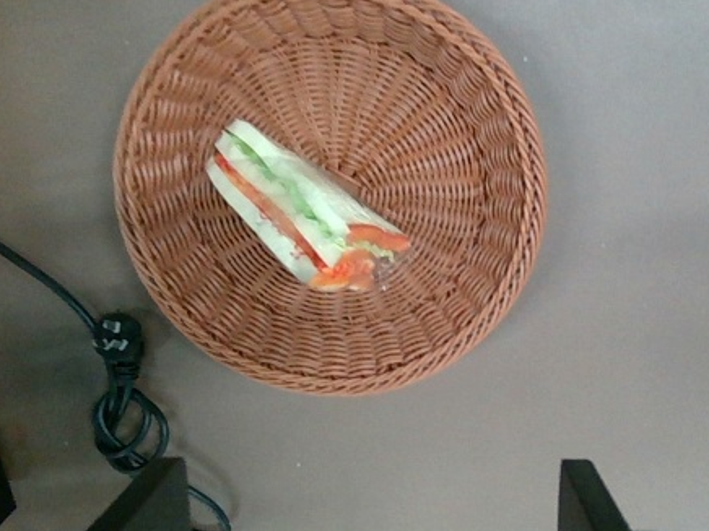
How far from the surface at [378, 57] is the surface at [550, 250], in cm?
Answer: 19.8 cm
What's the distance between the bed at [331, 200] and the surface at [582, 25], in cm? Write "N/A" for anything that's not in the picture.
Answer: N/A
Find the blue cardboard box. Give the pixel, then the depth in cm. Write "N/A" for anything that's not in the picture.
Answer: N/A
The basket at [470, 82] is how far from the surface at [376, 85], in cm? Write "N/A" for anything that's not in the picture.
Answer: 6.9 cm
